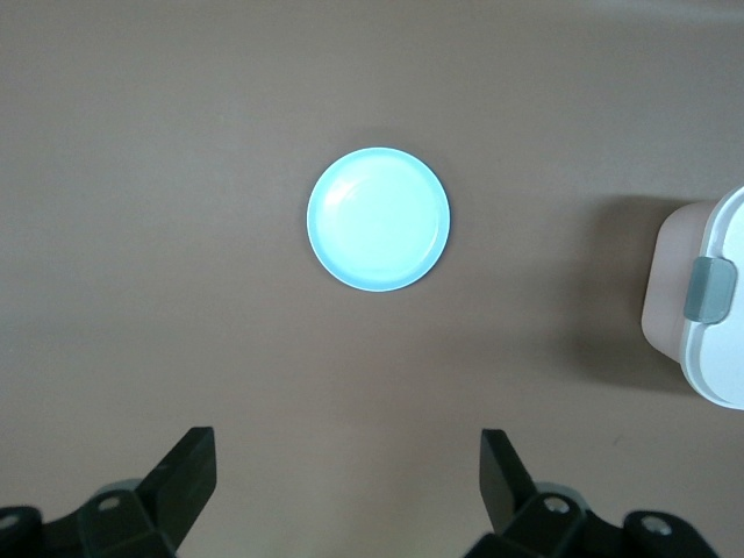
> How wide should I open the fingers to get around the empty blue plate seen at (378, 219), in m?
0.186 m
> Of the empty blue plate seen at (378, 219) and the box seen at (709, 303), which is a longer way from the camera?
The empty blue plate
